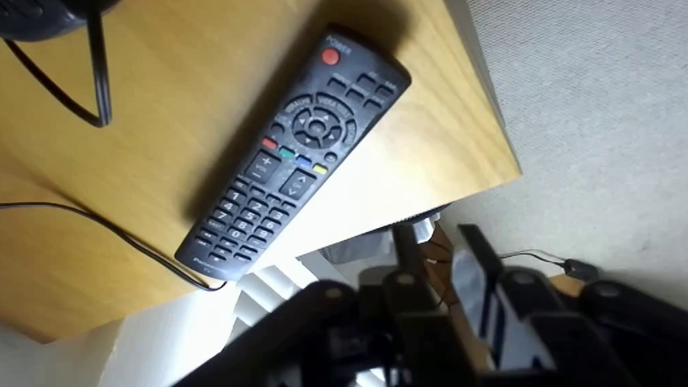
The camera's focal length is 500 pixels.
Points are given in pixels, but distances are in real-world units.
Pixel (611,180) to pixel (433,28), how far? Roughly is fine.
1200 mm
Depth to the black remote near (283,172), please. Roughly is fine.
277 mm
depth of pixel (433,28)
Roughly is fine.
244 mm
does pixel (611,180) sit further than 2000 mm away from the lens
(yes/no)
No
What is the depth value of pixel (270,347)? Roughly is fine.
100 mm
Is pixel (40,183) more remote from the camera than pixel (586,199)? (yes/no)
No
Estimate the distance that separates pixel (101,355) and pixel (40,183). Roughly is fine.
217 mm
